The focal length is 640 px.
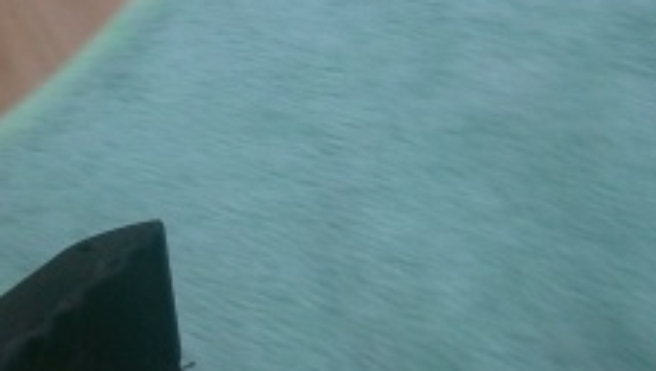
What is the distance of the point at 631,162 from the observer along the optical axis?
0.469 feet

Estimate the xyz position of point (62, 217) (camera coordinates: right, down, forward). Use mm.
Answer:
(-65, 8, 170)

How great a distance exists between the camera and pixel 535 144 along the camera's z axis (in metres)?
0.151

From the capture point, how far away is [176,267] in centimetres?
15.6

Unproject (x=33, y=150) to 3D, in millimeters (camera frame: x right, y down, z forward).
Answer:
(-77, -9, 183)

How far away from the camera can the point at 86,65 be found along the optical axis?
194mm

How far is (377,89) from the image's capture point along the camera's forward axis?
169 mm

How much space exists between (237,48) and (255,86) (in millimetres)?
16

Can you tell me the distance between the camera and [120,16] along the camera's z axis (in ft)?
0.662

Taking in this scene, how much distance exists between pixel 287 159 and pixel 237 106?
2.3 cm

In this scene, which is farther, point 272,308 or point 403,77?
point 403,77

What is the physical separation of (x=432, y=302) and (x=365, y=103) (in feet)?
0.187

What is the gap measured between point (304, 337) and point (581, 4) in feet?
0.381

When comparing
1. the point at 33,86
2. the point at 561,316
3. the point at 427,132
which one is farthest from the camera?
the point at 33,86

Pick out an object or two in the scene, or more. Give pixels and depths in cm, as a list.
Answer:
- cloth (567, 147): 14.9 cm

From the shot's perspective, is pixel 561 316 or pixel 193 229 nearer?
pixel 561 316

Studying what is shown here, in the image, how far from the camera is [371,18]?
7.14 inches

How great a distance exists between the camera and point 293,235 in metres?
0.153
